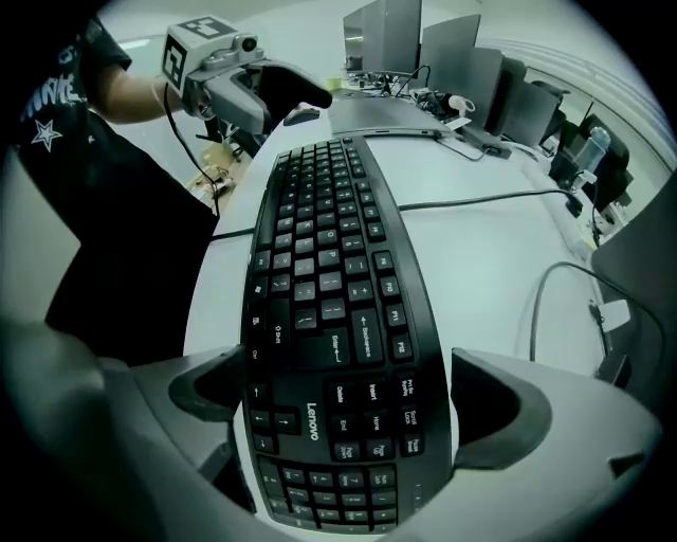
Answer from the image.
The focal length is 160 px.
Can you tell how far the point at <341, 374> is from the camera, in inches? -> approximately 3.8 in
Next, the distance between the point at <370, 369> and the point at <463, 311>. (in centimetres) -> approximately 9.2 cm
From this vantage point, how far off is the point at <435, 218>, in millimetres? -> approximately 157 mm
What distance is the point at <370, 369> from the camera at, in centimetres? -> approximately 9.5 cm
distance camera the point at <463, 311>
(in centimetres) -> approximately 11.3 cm
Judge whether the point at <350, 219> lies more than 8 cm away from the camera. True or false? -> true
